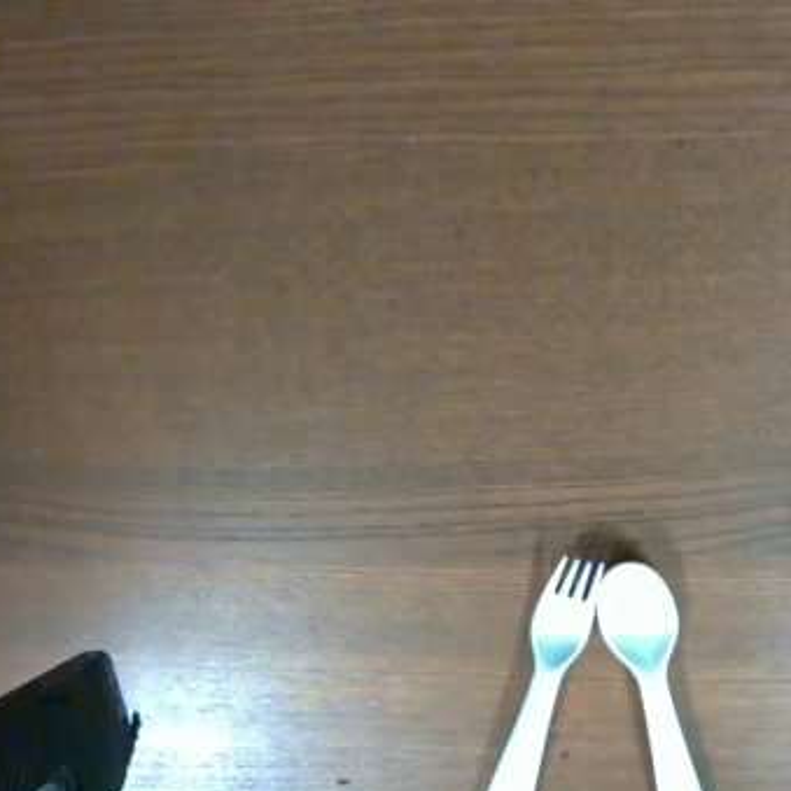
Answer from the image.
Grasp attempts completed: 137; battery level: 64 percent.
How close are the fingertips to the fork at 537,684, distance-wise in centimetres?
25.6

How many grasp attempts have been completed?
137 grasp attempts

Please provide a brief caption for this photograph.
White utensils on a brown wooden surface

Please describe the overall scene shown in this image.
The image shows a brown surface with visible wood grain, most of which is empty. A white fork and a white spoon lie side by side at the lower right, with their heads close together. A dark object enters the view at the lower left, beside a bright reflection on the surface.

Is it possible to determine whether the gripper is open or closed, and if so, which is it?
It cannot be determined, as only a dark part at the lower left edge is visible.

